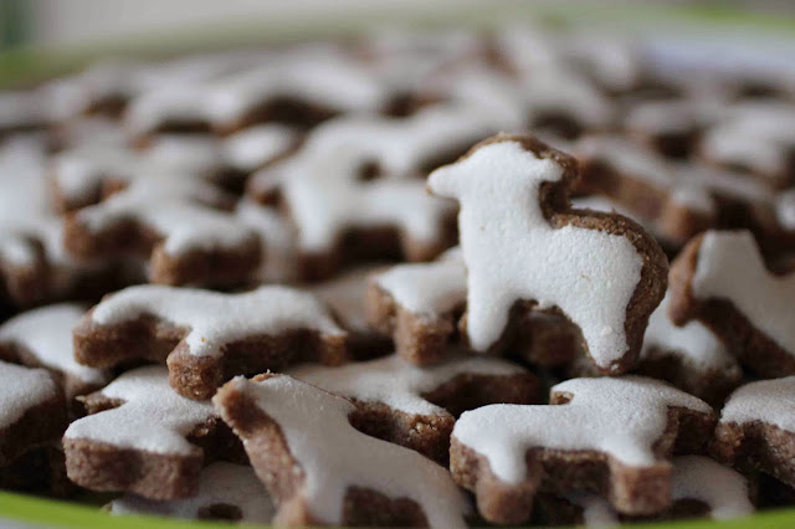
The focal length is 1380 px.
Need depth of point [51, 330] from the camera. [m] ~0.247 m.
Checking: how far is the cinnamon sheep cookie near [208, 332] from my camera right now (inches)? ~8.9 in.
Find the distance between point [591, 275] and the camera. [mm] ~220 mm.
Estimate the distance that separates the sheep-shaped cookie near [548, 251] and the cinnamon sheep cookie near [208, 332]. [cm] ~5.7 cm.
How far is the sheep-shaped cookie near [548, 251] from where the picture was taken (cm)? ~22.3 cm.
